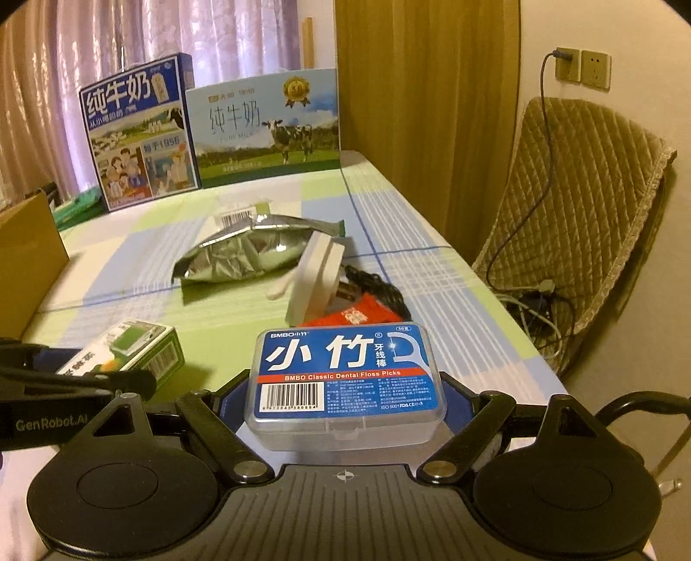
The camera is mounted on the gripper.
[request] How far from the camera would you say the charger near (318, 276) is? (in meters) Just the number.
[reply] 0.228
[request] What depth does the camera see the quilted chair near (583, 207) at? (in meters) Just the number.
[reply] 0.520
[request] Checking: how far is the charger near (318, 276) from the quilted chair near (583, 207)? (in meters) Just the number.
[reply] 0.618
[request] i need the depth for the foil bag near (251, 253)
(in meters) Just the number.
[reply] 0.309
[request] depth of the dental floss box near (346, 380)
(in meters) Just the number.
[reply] 0.121
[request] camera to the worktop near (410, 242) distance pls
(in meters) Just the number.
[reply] 0.369
